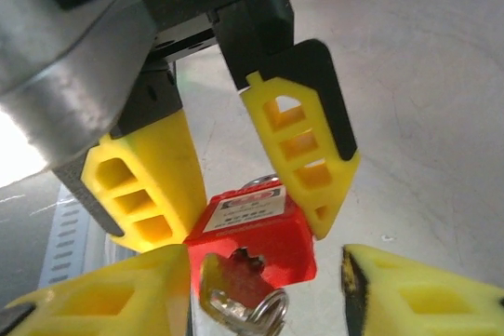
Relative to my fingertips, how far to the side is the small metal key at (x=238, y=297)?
left by 0.7 centimetres
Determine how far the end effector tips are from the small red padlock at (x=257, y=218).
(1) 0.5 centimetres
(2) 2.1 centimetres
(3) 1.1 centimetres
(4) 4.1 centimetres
2
